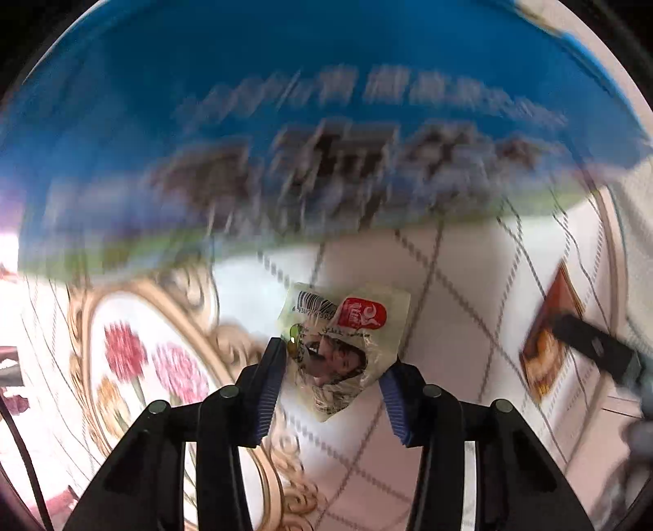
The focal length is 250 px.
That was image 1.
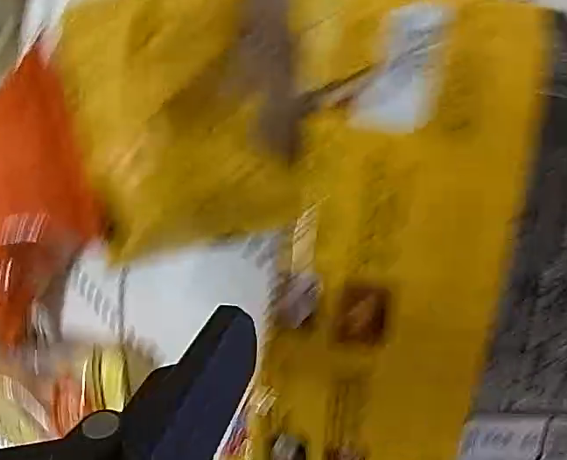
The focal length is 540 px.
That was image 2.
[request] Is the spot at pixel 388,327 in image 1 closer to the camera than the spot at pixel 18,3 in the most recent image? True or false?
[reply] true
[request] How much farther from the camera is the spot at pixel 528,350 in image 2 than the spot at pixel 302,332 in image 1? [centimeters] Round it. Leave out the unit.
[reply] 2
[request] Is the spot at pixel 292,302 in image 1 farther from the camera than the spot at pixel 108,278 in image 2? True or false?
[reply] false
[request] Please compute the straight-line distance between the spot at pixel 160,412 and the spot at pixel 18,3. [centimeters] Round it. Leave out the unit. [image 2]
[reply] 20
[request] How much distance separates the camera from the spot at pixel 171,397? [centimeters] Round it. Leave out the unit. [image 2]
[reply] 9
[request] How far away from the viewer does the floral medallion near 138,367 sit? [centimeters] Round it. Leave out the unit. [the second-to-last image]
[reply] 12
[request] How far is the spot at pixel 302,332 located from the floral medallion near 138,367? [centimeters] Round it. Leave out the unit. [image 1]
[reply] 12
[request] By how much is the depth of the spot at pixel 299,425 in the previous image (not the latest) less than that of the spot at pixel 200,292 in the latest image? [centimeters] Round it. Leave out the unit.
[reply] 7
